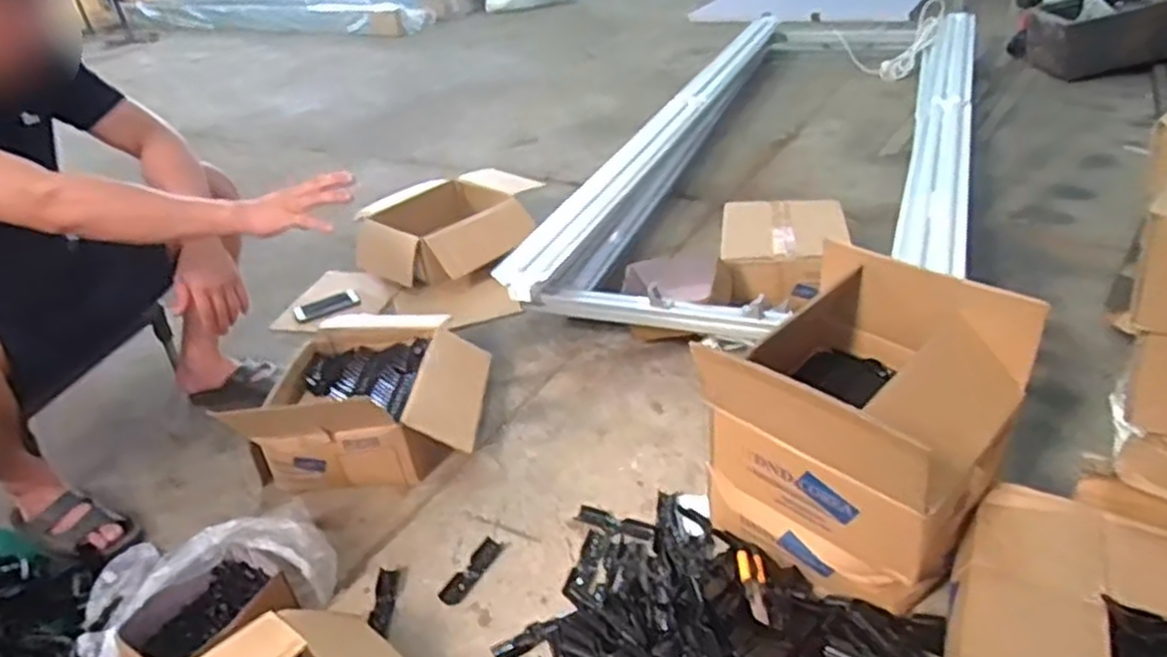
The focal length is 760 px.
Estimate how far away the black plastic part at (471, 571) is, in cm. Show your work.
Opposite edges: (496, 540), (444, 604)
Actual span ≈ 12.7 cm
Span in the image = √((496 - 444)² + (604 - 540)²) = 82 px
Distance = focal length × actual span / span in the image = 760 × 12.7 / 82 = 117.7 cm
